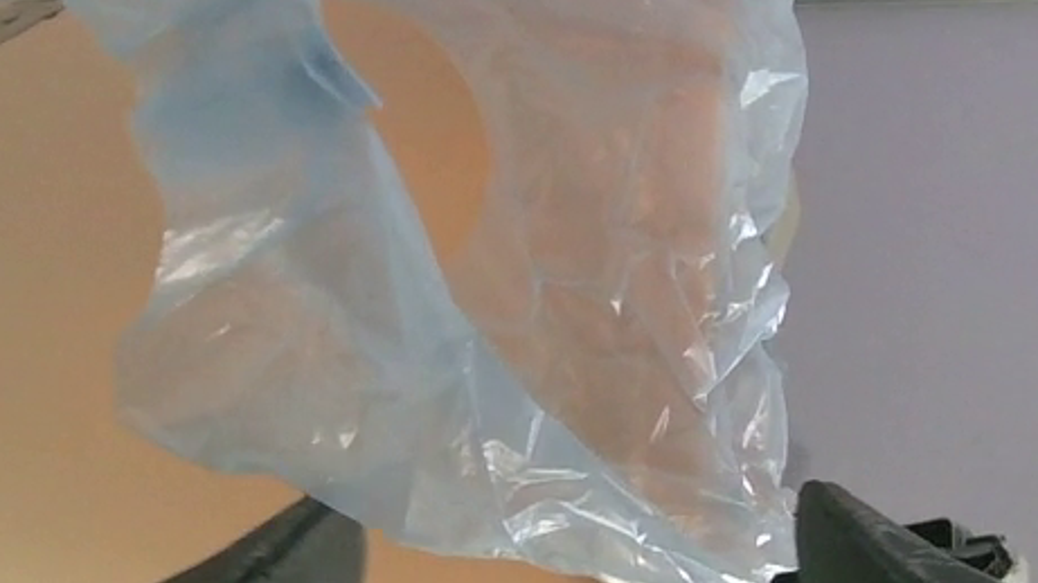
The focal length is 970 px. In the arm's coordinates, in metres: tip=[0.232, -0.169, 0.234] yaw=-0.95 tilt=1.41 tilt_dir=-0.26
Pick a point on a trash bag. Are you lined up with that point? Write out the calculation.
Trash bag: at (512, 395)
Spot straight below the gripper: (575, 504)
Gap right in the image: about -0.017 m
Gap up in the image: about 0.021 m
Image right, in the arm's axes = (cos(yaw), sin(yaw)) = (cos(-0.95), sin(-0.95)) = (0.582, -0.813)
Image up, in the arm's axes = (-sin(yaw), cos(yaw)) = (0.813, 0.582)
Move = gap right * image right + gap up * image up = -0.017 * (0.582, -0.813) + 0.021 * (0.813, 0.582) = (0.007, 0.026) m
New position = tip + move = (0.232, -0.169) + (0.007, 0.026) = (0.239, -0.143) m
Length of the move = sqrt(0.007^2 + 0.026^2) = 0.027 m
Lined up (within 0.02 m)? 0.027 >= 0.02, so no
